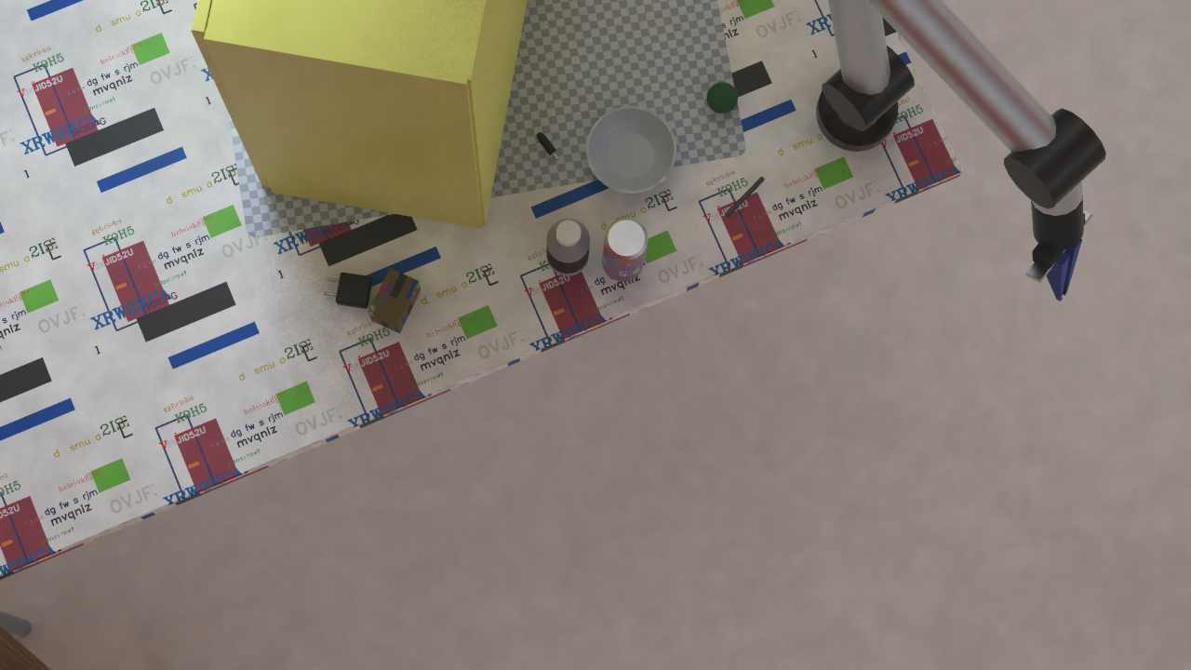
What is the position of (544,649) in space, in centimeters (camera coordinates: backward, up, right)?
(-378.4, -48.7, -7.8)

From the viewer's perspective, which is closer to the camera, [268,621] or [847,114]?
[847,114]

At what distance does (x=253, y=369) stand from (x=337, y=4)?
70.8cm

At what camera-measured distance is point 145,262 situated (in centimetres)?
308.3

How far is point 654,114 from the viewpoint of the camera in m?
3.097

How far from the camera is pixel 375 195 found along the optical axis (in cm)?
302.2

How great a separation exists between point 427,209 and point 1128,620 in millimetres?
1423

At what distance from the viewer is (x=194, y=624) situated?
148.82 inches

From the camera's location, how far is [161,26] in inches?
123.65

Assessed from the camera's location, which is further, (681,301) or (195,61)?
(681,301)

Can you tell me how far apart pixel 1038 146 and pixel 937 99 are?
4.079 ft

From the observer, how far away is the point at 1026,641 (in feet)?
12.474

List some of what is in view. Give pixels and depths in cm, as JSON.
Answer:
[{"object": "bowl", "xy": [631, 149], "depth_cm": 311.8}]

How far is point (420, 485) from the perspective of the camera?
3.828m

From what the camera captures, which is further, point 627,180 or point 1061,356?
point 1061,356

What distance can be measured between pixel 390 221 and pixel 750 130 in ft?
1.557

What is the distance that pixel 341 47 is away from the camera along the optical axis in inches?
97.54

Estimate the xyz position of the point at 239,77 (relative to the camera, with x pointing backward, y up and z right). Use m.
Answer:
(-2.596, 0.273, -0.378)
